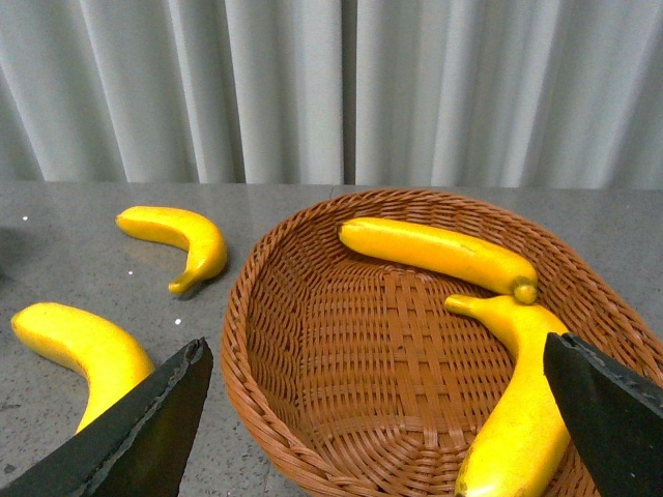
how far ahead of the gripper tips is the curved banana at 478,261 along its axis
Use cm.
Answer:
approximately 22.4 cm
From the fingertips, how far forward (along the gripper axis) is the wicker basket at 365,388 (cm)?
Answer:
approximately 12.1 cm
Tell me which way, left or right, the TCP should go for the wicker basket.
Answer:
right
Is the tool tip left of the curved banana at 478,261?
Answer:
yes
